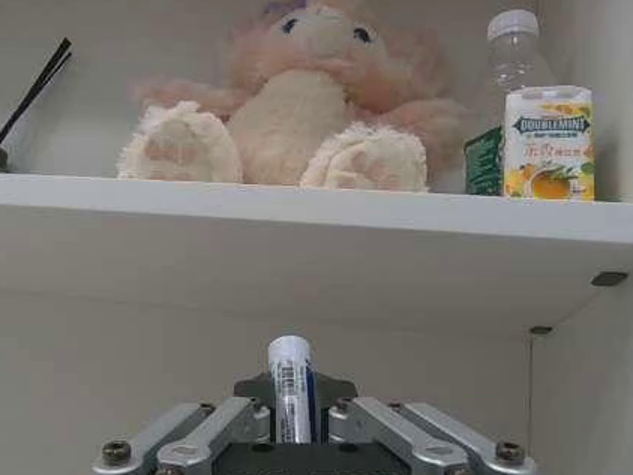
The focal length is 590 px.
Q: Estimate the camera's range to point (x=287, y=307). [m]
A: ~0.437 m
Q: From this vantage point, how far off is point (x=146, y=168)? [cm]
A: ~29.6 cm
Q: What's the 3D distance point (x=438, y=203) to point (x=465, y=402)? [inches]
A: ~9.3 in
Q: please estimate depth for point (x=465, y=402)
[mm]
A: ~427 mm
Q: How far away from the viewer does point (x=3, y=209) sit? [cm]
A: ~27.1 cm
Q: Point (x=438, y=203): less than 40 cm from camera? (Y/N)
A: Y
